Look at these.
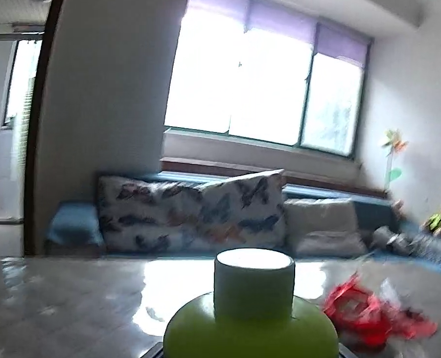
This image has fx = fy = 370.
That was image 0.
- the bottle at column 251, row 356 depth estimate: 0.09 meters.
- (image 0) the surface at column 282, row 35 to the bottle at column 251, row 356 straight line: 3.53 meters.
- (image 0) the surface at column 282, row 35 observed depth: 3.27 meters.
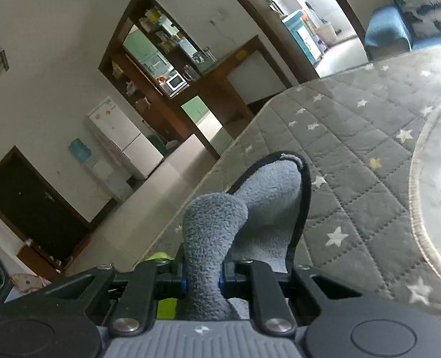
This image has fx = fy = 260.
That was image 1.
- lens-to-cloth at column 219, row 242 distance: 0.10 meters.
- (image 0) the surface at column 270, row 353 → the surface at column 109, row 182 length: 1.99 meters.
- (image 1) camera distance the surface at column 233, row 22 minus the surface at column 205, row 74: 0.32 meters.
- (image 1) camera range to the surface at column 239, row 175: 0.49 meters.
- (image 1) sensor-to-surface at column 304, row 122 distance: 0.47 meters.
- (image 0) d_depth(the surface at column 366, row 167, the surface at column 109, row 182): 1.40 meters.
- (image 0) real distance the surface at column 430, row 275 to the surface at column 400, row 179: 2.34 meters.
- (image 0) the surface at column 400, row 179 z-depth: 2.92 meters.
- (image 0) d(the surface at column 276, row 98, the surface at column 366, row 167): 1.09 meters.
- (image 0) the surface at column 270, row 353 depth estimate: 0.09 meters.
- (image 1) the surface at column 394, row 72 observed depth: 0.37 meters.
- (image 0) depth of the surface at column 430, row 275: 0.83 meters.
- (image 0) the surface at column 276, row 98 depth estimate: 3.32 meters.
